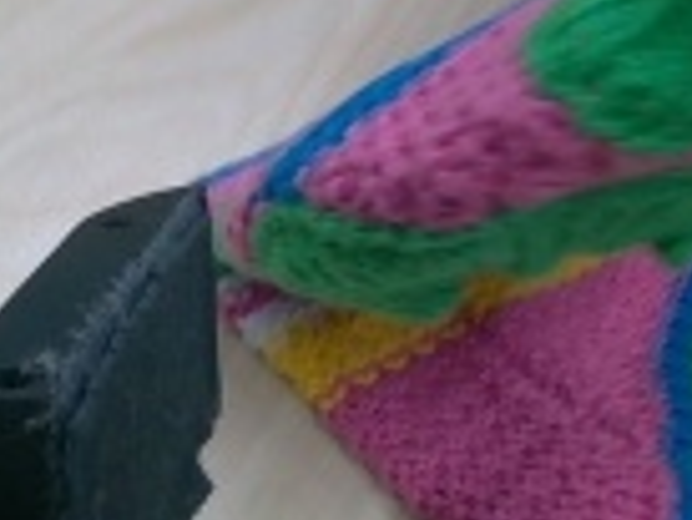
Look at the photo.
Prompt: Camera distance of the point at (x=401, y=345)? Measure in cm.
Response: 18.4 cm

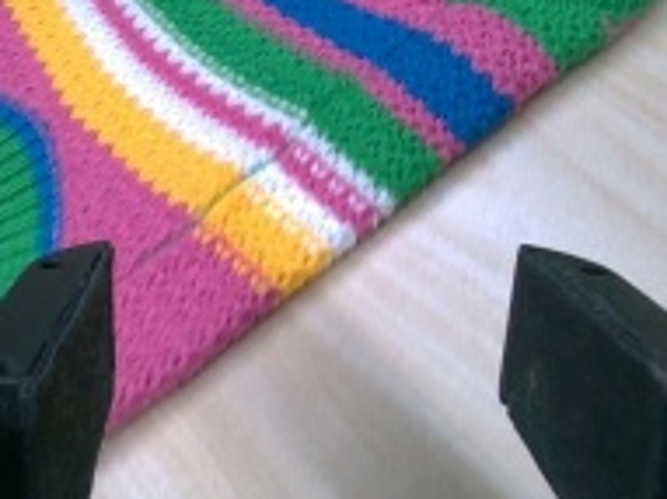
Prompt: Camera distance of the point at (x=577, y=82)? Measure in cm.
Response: 17.5 cm

